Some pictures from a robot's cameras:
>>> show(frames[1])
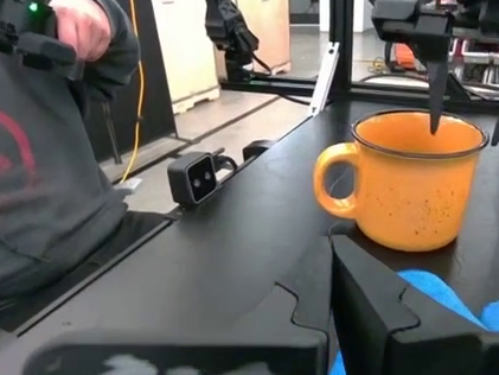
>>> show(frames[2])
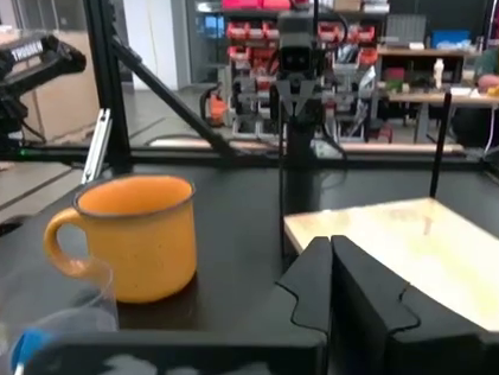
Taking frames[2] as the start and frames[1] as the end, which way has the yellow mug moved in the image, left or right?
right
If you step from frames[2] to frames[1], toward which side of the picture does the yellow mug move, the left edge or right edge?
right edge
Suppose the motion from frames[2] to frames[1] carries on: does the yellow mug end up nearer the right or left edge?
right
